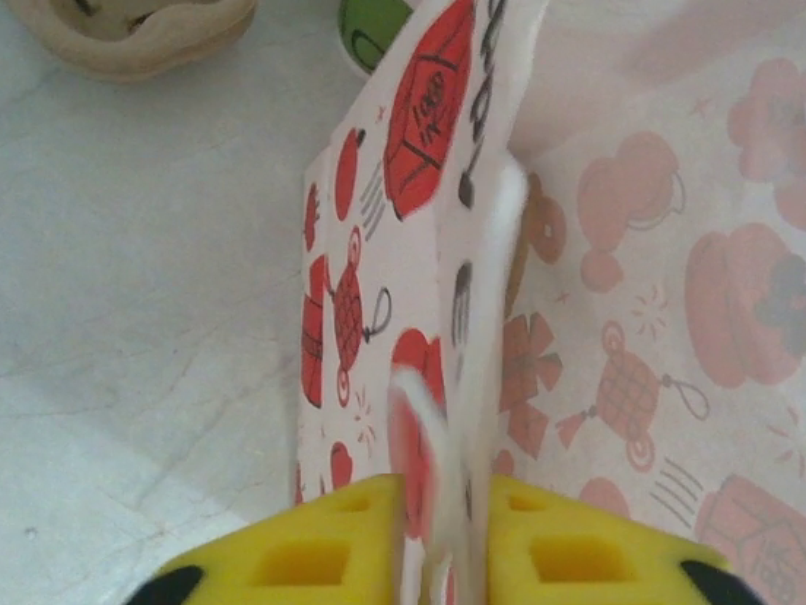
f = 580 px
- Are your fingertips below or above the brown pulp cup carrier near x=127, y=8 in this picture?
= below
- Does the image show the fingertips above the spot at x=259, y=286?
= no
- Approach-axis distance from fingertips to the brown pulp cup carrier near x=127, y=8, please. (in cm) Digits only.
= 23.9
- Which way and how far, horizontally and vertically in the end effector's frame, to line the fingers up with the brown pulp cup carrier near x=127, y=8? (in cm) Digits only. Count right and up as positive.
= [-14.8, 7.4]
